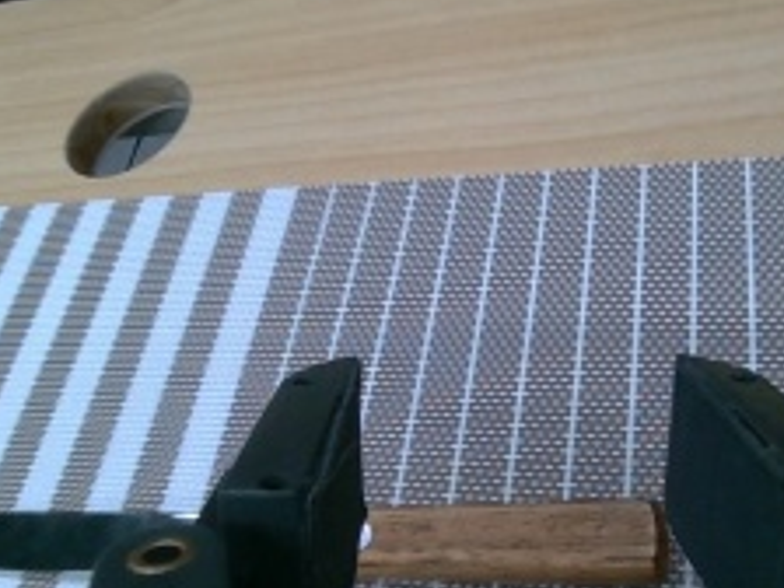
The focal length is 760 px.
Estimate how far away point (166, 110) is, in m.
0.284
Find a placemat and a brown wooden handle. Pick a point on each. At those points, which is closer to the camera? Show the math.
Placemat: pixel (85, 334), depth ≈ 22.5 cm
Brown wooden handle: pixel (572, 544), depth ≈ 14.7 cm
Compare the depths: 14.7 < 22.5
Answer: brown wooden handle
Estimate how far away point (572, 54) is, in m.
0.228
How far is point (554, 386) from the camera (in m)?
0.178
